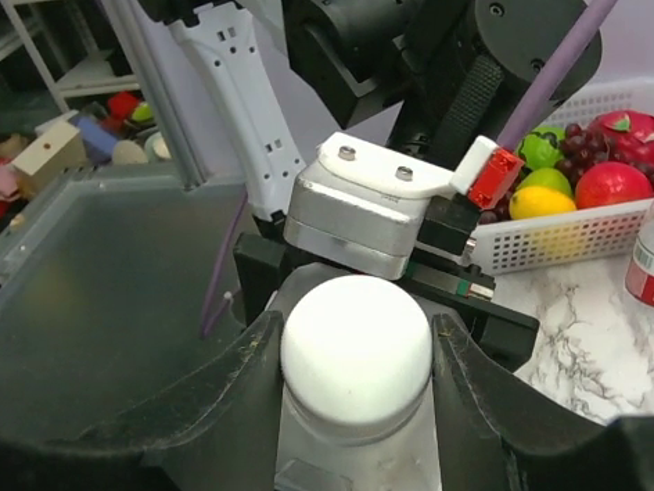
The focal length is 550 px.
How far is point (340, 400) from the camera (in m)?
0.129
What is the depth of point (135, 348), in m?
0.636
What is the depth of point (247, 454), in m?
0.089
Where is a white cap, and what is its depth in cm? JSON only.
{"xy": [356, 340], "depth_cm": 13.5}
